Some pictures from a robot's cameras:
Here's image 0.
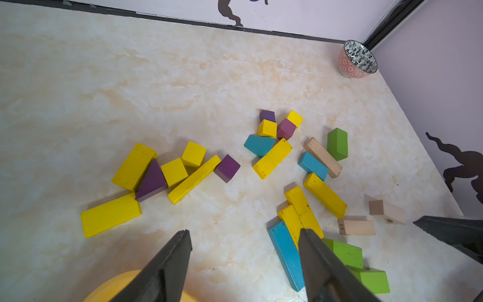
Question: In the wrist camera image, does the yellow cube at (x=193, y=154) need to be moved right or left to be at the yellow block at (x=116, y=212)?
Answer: left

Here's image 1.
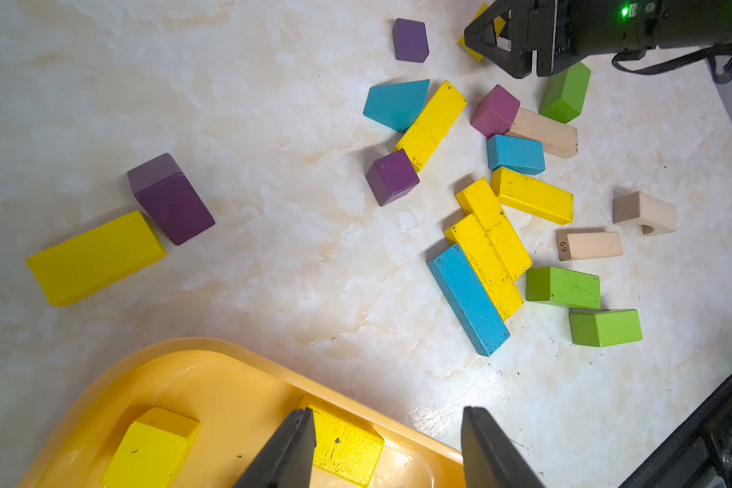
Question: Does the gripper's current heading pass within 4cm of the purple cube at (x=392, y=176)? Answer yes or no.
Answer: yes

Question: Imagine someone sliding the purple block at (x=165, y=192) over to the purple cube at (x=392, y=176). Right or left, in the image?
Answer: right

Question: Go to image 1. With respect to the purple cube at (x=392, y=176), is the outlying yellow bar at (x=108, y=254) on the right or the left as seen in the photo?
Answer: left

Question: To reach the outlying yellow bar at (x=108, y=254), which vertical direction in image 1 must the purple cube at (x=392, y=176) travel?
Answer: down

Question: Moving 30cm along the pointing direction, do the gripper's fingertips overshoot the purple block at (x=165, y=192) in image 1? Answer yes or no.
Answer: yes

